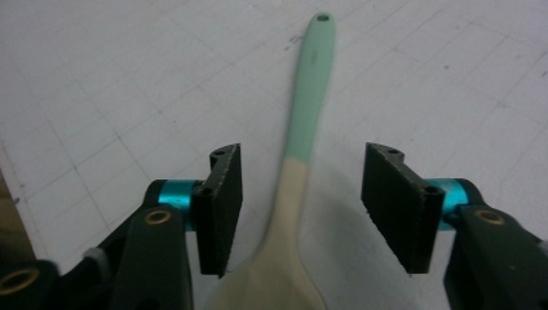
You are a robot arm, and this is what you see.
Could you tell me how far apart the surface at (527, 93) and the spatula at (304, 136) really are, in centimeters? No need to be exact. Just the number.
11
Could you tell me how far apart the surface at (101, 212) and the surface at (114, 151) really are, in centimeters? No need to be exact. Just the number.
3
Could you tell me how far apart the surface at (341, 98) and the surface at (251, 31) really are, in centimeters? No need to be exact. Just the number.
8
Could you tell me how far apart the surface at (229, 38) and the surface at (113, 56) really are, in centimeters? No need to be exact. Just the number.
7
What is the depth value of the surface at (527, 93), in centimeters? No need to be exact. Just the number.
13
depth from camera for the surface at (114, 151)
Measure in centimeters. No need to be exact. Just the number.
14
